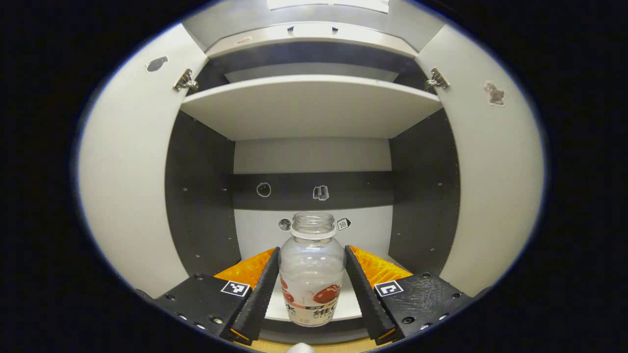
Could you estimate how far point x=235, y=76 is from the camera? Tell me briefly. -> About 278 mm.
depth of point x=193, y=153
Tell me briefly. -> It's 226 mm away.
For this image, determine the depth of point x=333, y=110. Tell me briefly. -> Roughly 277 mm from the viewpoint.
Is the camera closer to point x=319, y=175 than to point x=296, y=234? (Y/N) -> N.
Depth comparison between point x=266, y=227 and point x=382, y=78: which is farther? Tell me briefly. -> Looks like point x=266, y=227.
